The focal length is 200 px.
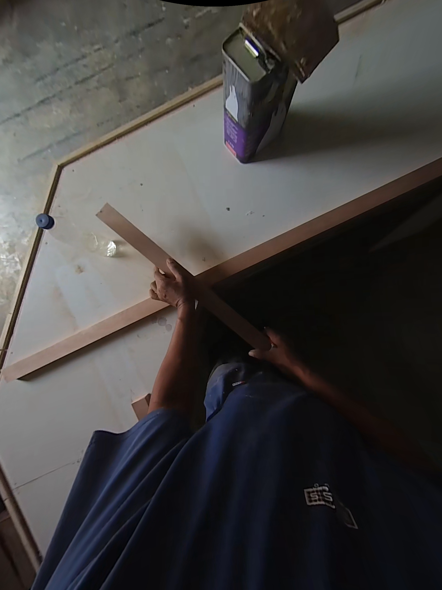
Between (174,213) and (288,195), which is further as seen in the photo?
(288,195)

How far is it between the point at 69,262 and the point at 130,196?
11.45 inches

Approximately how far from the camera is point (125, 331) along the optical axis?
24.75 inches

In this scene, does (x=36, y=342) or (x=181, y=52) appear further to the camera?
(x=181, y=52)

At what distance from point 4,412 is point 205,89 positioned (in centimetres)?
126.6

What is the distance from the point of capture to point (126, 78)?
4.823ft

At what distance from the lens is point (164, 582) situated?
0.131 m

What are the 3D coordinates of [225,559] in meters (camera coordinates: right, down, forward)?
(0.003, 0.191, 0.142)

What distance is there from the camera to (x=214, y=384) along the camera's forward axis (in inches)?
21.81

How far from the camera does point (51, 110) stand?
149.8 centimetres

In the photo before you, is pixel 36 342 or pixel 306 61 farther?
pixel 36 342

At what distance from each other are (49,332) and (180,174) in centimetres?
66.4

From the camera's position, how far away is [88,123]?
148.2cm

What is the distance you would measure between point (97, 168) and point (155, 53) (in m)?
1.605

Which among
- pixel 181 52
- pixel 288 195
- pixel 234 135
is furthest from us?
pixel 181 52

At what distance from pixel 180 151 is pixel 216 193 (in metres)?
0.169

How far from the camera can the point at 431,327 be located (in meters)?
1.002

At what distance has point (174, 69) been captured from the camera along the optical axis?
4.778 feet

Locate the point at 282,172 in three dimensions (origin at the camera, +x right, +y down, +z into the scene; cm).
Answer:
(22.1, -43.6, 70.2)

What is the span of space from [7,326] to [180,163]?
776 millimetres

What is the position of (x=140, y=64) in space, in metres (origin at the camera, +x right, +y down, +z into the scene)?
(-0.602, -1.716, 1.464)

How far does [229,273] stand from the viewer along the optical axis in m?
0.590

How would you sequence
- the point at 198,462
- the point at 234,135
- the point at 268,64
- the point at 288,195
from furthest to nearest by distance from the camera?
the point at 288,195 → the point at 234,135 → the point at 268,64 → the point at 198,462
